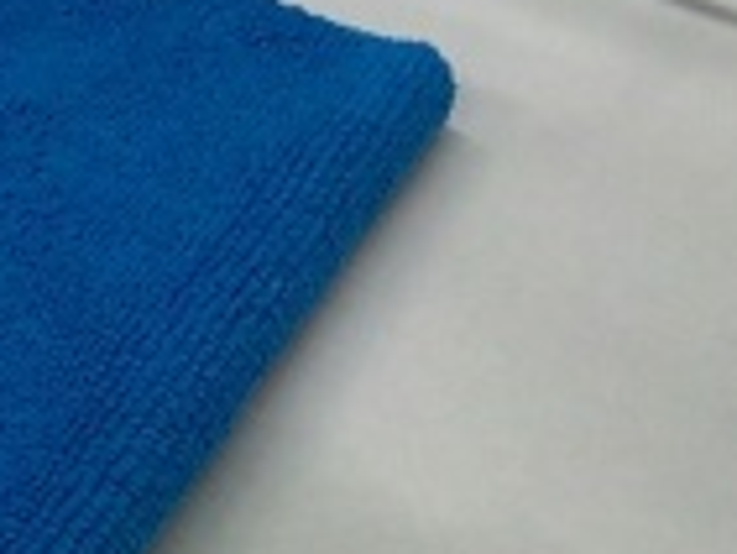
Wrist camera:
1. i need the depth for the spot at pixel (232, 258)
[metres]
0.164
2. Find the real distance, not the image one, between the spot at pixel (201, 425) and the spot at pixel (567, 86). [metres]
0.087
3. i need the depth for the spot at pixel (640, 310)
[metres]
0.164
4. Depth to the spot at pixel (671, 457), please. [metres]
0.149
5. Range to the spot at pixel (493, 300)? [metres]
0.168
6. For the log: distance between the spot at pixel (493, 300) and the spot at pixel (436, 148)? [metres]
0.032
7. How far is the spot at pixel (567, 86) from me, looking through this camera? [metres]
0.194
